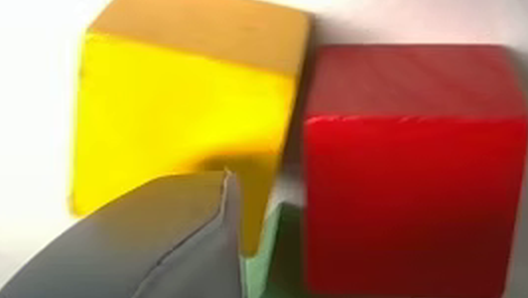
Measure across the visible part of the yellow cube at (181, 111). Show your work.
Physical span: about 4.0 cm
Opposite edges: (75, 86), (285, 136)
Span in the image = sqrt((285 - 75)^2 + (136 - 86)^2) = 216 px
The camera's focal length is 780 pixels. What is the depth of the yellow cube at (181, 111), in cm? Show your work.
Depth = focal length * physical span / span in the image = 780 * 4.0 / 216 = 14.4 cm
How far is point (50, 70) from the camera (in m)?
0.185
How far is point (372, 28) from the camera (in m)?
0.168
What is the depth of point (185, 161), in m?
0.147
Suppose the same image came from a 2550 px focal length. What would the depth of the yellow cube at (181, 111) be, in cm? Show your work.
Depth = focal length * physical span / span in the image = 2550 * 4.0 / 216 = 47.2 cm
